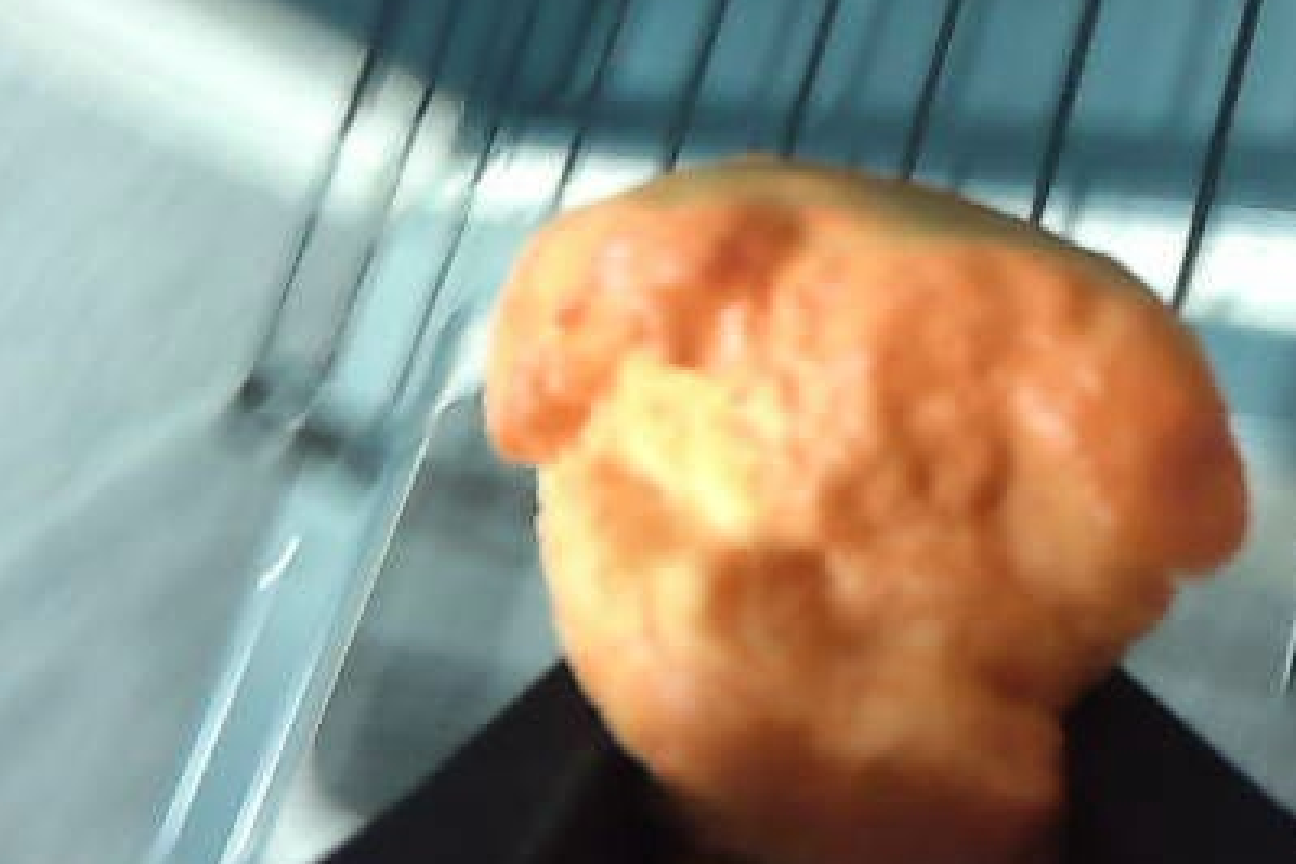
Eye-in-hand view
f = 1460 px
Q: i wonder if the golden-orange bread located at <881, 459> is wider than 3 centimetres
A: Yes.
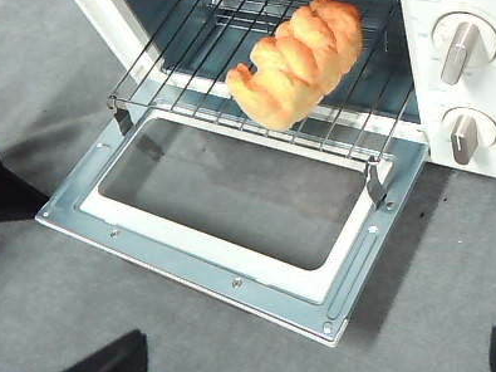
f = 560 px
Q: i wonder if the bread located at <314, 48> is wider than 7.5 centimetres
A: No.
